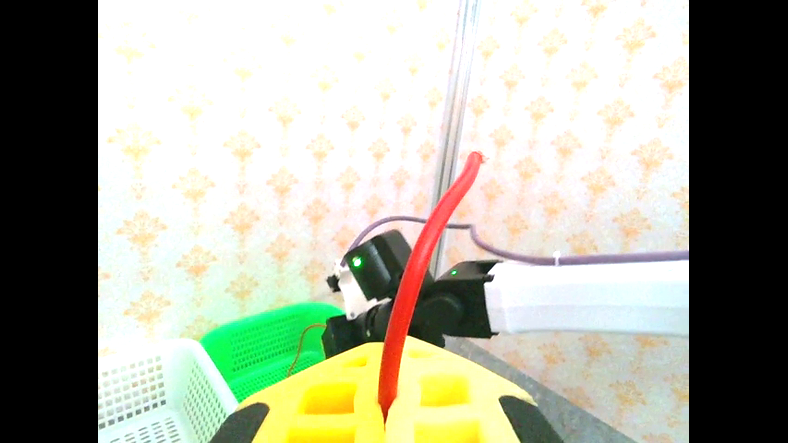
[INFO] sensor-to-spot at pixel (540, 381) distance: 786 millimetres
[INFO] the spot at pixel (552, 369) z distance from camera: 764 millimetres
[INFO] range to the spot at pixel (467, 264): 388 millimetres
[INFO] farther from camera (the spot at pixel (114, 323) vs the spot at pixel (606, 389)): the spot at pixel (606, 389)
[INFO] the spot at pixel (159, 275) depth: 541 millimetres
